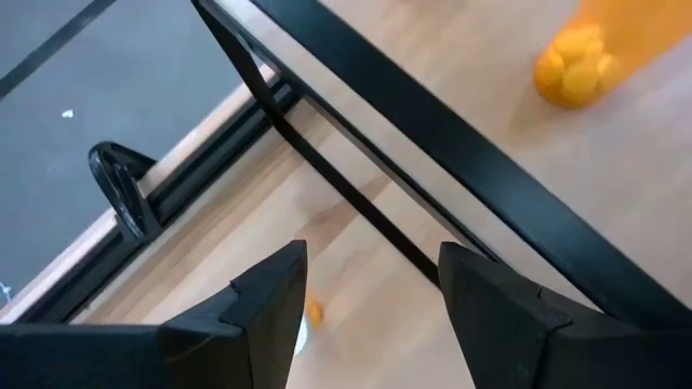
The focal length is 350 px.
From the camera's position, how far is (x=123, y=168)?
0.25 m

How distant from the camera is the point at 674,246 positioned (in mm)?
101

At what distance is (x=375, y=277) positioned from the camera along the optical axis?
0.25 metres

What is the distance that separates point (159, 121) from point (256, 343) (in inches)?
53.78

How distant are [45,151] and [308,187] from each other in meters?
1.45

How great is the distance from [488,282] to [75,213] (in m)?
1.48

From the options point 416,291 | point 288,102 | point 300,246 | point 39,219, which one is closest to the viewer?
point 300,246

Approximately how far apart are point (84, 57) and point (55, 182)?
479 millimetres

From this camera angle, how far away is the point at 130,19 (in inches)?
51.63

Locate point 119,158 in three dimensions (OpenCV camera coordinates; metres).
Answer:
(-0.169, -0.029, 0.256)

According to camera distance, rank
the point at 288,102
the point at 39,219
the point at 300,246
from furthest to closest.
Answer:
the point at 39,219 → the point at 288,102 → the point at 300,246

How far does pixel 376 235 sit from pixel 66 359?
0.740 feet

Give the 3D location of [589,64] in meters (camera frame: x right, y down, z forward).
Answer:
(0.077, -0.043, 0.111)

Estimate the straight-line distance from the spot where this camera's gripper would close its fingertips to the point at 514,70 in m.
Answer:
0.08

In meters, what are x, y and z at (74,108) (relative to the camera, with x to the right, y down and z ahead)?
(-1.002, -0.324, 1.264)

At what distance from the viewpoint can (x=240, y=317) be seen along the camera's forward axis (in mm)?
61

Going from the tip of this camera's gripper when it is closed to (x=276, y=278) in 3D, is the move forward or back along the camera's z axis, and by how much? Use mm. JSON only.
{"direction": "back", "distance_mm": 32}

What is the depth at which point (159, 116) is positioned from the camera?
1230mm

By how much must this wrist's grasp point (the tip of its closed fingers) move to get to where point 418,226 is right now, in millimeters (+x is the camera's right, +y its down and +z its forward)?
(41, 2, 143)

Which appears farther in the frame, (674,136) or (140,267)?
(140,267)

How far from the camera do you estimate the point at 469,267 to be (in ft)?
0.28

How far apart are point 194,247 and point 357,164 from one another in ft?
0.45

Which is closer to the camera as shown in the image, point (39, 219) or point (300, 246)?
point (300, 246)

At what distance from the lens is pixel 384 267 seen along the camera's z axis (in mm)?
250

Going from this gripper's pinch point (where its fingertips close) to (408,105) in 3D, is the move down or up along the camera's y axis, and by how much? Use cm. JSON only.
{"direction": "up", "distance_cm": 4.4}

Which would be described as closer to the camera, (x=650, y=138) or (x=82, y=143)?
(x=650, y=138)

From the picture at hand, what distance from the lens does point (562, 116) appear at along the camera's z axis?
112mm
